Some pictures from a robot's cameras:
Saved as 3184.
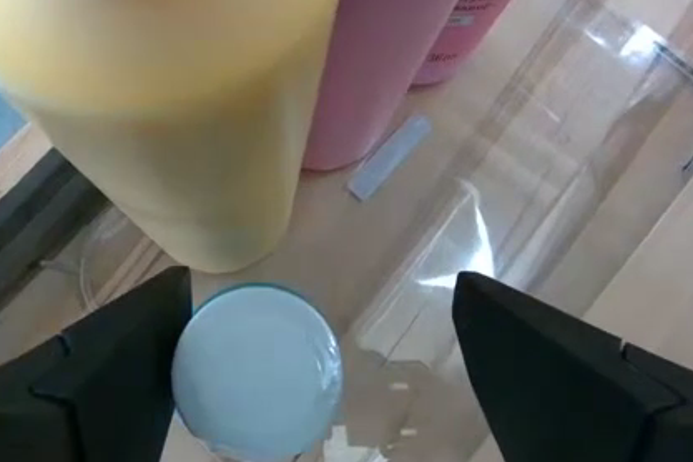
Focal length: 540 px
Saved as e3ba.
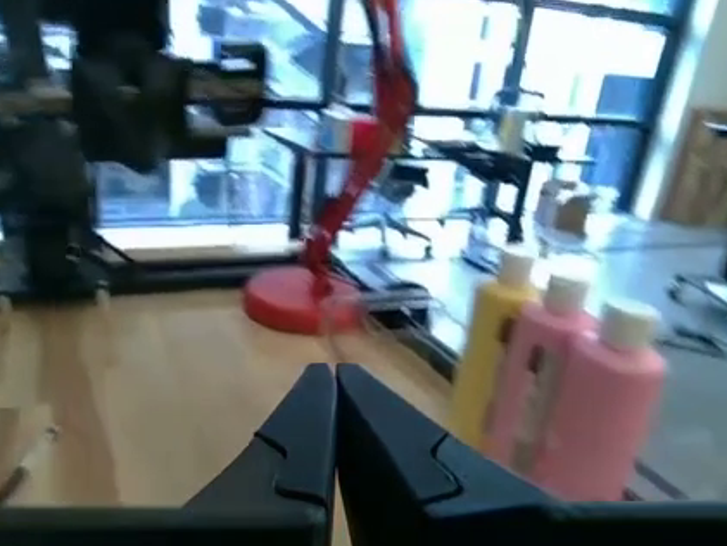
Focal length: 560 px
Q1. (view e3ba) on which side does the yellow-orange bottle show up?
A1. Right

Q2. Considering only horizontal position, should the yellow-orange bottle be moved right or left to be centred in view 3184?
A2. Right

